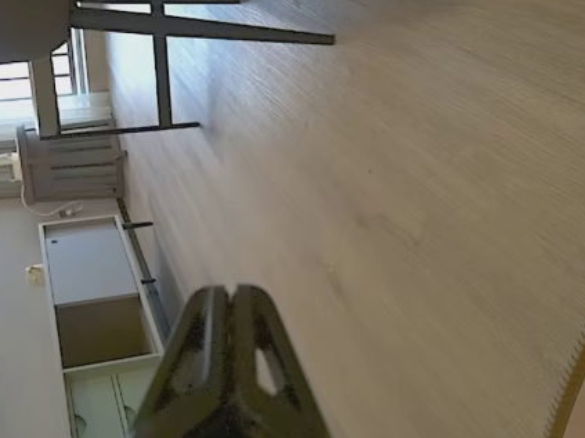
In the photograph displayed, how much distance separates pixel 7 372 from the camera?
2701mm

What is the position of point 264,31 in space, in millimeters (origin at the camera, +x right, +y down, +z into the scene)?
(-46, -307, 1104)

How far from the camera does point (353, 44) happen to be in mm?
1076

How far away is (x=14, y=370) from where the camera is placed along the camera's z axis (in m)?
2.704

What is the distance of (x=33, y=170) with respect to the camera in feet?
12.232

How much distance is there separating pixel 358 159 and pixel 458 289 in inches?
11.89

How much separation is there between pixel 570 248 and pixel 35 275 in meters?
2.824

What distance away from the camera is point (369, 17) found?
1012 millimetres

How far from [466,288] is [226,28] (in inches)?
21.57

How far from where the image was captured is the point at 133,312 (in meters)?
2.614

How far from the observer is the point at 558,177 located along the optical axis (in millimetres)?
696

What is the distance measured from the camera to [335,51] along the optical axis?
1138 mm

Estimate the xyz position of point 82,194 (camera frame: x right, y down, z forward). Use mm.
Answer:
(-1233, -145, 3905)

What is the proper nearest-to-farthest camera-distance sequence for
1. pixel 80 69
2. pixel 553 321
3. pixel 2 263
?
pixel 553 321 < pixel 2 263 < pixel 80 69

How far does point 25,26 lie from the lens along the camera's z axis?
92.1 cm

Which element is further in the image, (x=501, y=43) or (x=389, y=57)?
(x=389, y=57)

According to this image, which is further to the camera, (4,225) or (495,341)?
(4,225)

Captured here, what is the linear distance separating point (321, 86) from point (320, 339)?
1.650 feet

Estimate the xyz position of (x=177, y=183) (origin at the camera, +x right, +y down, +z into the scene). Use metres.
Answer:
(-0.442, -0.138, 2.590)

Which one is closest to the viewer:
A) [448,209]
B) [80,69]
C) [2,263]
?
[448,209]

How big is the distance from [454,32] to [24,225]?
3364 millimetres

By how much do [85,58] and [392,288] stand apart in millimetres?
3358

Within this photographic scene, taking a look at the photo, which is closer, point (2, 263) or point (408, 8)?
point (408, 8)
